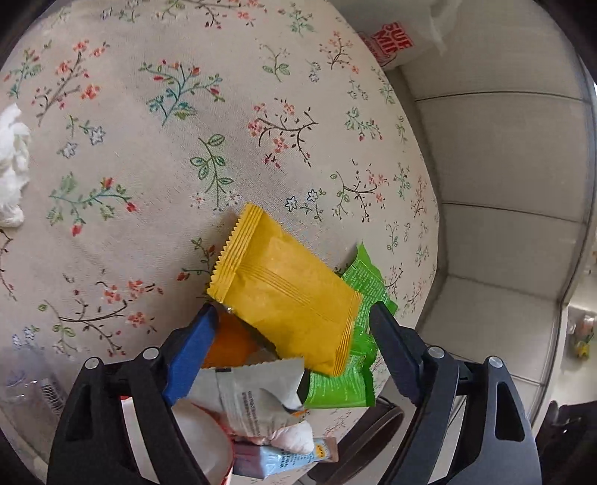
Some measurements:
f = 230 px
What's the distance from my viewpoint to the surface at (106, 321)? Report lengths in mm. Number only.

91

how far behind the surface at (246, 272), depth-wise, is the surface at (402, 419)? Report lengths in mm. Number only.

269

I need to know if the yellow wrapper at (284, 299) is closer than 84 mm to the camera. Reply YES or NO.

NO

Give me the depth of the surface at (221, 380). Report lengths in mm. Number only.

108

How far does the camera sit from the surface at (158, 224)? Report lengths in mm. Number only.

106

